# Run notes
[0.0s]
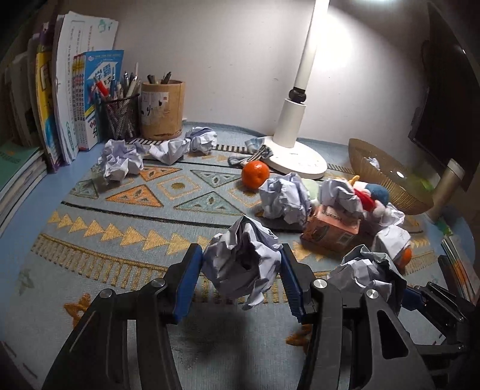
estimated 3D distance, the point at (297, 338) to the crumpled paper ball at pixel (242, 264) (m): 0.098
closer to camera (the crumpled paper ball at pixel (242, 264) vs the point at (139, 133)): crumpled paper ball at pixel (242, 264)
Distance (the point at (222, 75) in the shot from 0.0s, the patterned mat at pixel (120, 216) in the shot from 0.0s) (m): 0.354
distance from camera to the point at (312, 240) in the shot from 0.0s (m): 0.204
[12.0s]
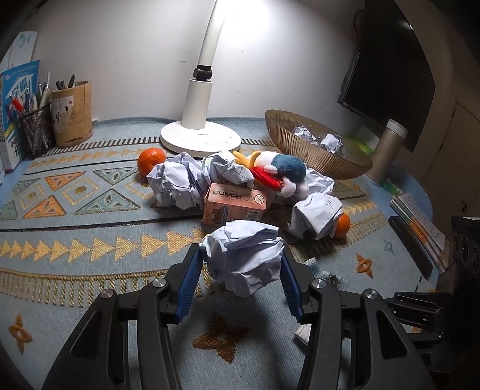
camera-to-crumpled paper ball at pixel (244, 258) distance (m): 0.100
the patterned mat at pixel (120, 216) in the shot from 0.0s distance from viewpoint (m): 0.185
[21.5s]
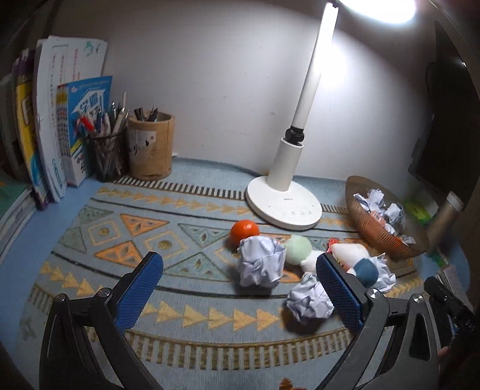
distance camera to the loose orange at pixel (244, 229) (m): 0.236
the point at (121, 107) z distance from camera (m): 0.285
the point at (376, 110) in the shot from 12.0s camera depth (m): 0.420
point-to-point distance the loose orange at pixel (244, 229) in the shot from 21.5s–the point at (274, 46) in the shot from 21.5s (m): 0.354
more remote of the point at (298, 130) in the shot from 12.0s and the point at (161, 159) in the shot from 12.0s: point at (298, 130) in the shot from 12.0s
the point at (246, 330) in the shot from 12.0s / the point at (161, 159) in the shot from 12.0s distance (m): 0.210
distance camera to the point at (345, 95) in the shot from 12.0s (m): 0.369
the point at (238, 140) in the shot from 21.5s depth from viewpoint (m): 0.391
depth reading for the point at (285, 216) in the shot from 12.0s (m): 0.232
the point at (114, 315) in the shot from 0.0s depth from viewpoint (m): 0.052
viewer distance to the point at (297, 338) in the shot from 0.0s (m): 0.118
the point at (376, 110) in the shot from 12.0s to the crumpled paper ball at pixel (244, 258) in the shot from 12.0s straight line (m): 0.638
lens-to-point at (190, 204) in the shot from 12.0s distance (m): 0.184
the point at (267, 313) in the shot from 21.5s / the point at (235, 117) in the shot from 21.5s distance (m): 0.356
